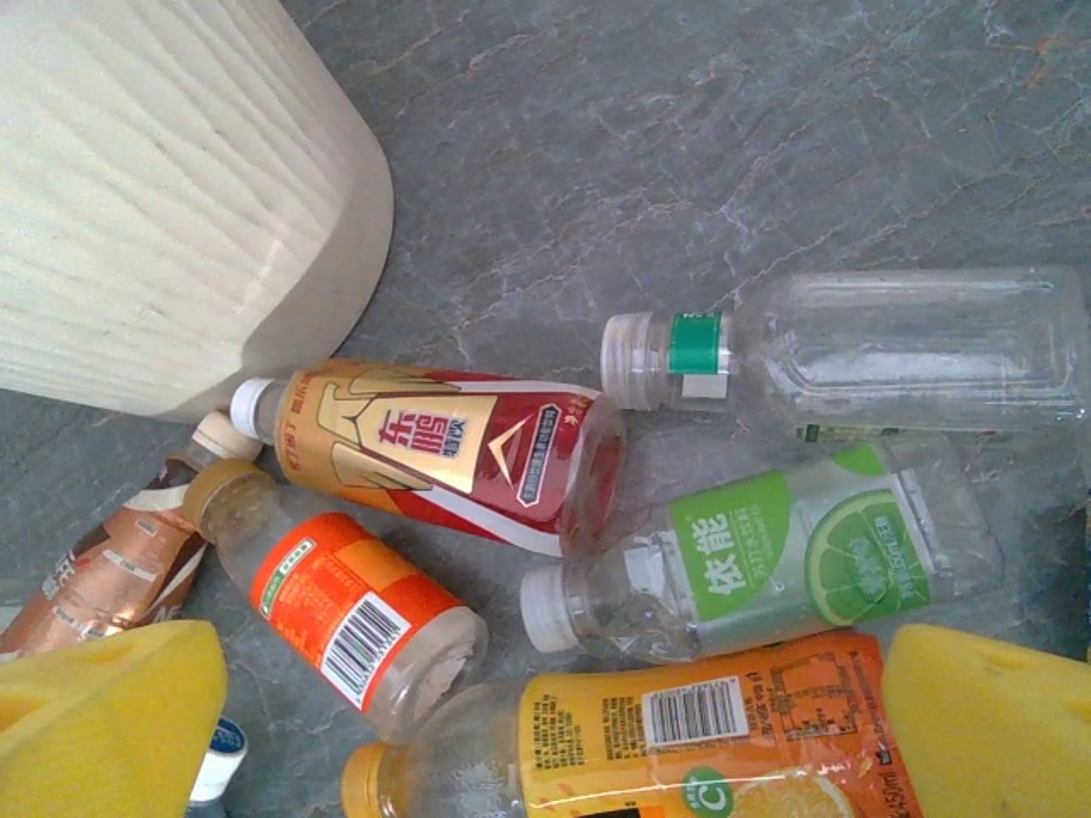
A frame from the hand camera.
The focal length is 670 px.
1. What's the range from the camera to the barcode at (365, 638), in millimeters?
244 millimeters, roughly.
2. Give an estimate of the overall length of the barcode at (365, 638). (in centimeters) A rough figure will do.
I make the barcode at (365, 638) about 3 centimeters.
